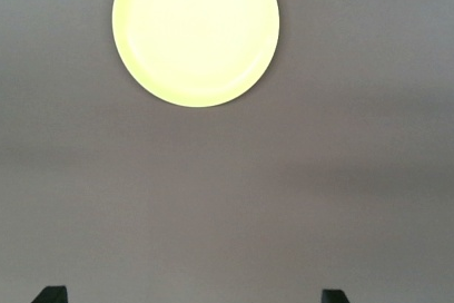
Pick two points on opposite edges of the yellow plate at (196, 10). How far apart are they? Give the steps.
Actual size ≈ 18.4 cm
Edges: (112, 21), (278, 21)
Apparent size = 278 - 112 = 166 px
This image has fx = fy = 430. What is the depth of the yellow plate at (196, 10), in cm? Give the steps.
Depth = focal length × actual size / apparent size = 430 × 18.4 / 166 = 47.7 cm
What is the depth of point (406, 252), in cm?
57.9
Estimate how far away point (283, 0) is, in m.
0.481
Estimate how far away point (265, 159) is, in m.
0.541
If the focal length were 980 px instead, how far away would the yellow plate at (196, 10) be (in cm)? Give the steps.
Depth = focal length × actual size / apparent size = 980 × 18.4 / 166 = 108.6 cm
